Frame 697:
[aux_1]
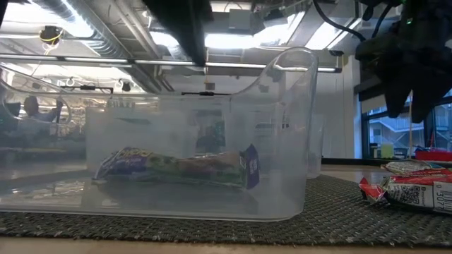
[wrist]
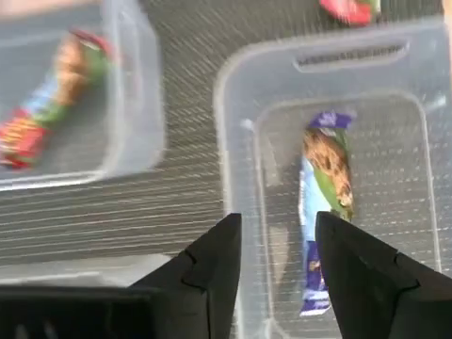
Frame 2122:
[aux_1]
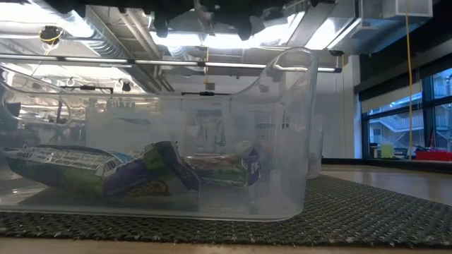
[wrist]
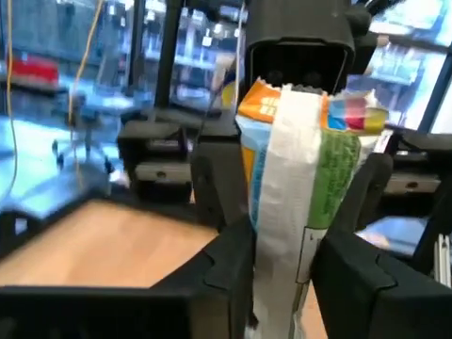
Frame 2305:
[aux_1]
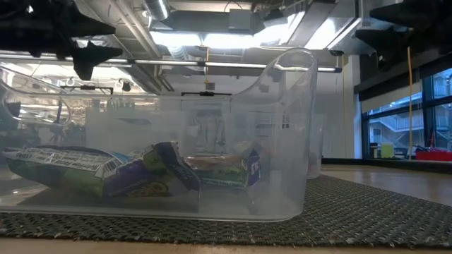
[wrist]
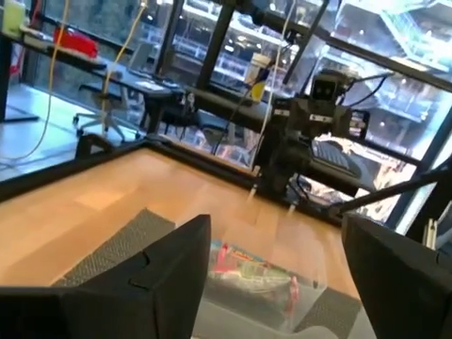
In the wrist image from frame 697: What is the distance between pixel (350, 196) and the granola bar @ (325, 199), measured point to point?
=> It's about 2.0 centimeters.
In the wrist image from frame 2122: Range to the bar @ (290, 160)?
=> Looks like 7.8 centimeters.
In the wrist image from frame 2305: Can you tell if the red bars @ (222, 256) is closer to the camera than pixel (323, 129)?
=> yep
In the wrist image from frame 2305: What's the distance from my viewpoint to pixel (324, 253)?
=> I'd estimate 61.3 centimeters.
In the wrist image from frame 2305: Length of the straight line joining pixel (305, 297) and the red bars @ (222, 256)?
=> They're about 11.6 centimeters apart.
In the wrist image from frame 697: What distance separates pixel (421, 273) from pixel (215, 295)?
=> About 4.3 centimeters.
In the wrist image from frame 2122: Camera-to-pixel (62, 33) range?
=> That's 329.9 centimeters.
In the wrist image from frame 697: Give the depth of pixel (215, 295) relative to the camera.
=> It's about 6.8 centimeters away.
